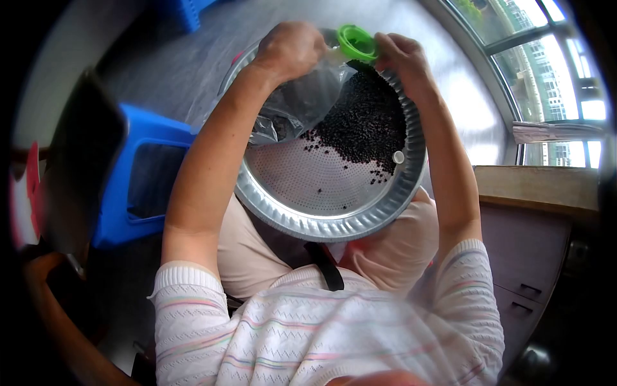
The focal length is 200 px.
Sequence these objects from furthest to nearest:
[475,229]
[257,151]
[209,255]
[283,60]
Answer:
[257,151]
[475,229]
[209,255]
[283,60]

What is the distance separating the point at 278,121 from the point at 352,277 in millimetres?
340

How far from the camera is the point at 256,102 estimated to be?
179 mm

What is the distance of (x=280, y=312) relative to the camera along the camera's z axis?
0.621 feet

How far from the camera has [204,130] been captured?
7.15 inches

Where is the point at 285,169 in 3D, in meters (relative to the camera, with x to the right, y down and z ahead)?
(-0.058, -0.036, 0.426)

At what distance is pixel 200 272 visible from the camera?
0.155 metres

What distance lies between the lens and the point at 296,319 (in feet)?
0.617

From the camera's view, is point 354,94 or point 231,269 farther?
point 354,94

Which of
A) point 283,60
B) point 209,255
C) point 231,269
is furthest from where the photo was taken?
point 231,269

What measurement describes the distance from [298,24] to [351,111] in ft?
0.959

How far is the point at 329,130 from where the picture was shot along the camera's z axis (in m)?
0.433

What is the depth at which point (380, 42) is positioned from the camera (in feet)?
0.666

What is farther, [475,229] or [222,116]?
[475,229]

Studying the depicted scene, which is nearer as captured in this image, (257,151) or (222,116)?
(222,116)

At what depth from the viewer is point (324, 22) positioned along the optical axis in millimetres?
717

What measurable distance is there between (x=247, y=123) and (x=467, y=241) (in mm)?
303

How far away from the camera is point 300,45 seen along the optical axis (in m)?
0.168

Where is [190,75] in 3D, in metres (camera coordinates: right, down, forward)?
(-0.494, -0.451, 0.601)

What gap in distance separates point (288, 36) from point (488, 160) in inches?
63.36

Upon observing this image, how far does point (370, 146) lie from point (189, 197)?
405 mm

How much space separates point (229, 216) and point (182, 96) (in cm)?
64.7

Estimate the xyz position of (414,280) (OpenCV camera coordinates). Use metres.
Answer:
(0.223, 0.205, 0.354)
